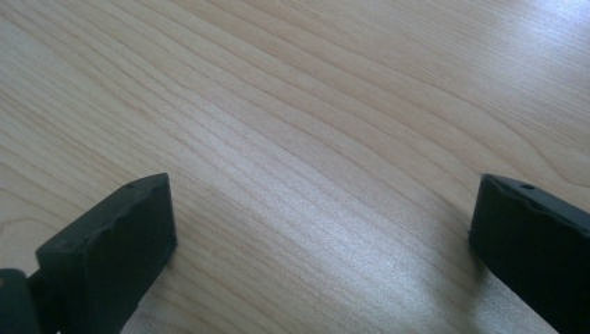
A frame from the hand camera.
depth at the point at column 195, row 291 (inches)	3.6
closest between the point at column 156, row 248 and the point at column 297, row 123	point at column 156, row 248
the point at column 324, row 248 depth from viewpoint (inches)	3.8
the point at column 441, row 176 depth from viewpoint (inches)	4.2
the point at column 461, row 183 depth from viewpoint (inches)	4.2
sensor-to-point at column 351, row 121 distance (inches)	4.6
